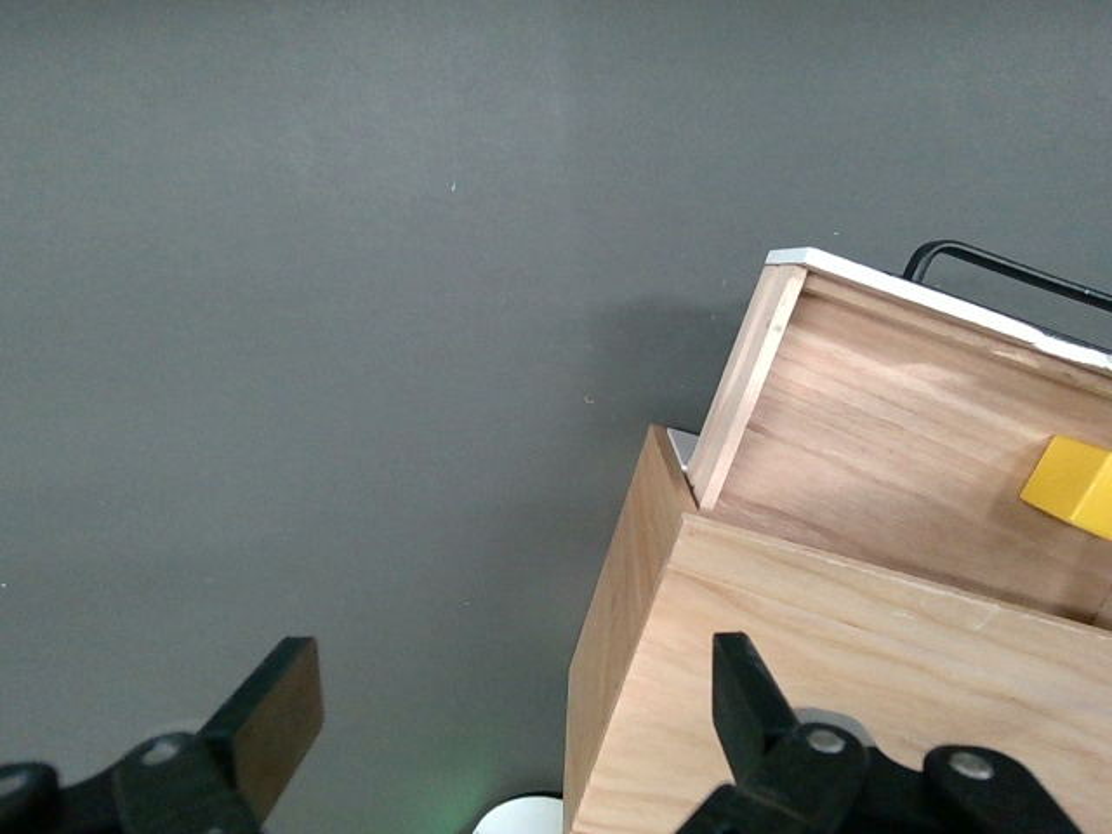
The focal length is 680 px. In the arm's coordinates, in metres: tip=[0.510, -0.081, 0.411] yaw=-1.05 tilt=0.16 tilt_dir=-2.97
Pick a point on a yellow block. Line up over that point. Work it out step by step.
Yellow block: at (1067, 487)
Spot straight below the gripper: (575, 382)
Error right in the image ≈ 0.312 m
Error up in the image ≈ -0.044 m
Image right, in the arm's axes = (cos(yaw), sin(yaw)) = (cos(-1.05), sin(-1.05)) = (0.498, -0.867)
Image up, in the arm's axes = (-sin(yaw), cos(yaw)) = (0.867, 0.498)
Move = error right × image right + error up × image up = 0.312 × (0.498, -0.867) + (-0.044) × (0.867, 0.498) = (0.117, -0.292) m
New position = tip + move = (0.510, -0.081) + (0.117, -0.292) = (0.627, -0.373) m
Length of the move = √(0.117² + (-0.292)²) = 0.315 m
Lined up before moving (within 0.02 m)? 0.315 ≥ 0.02, so no
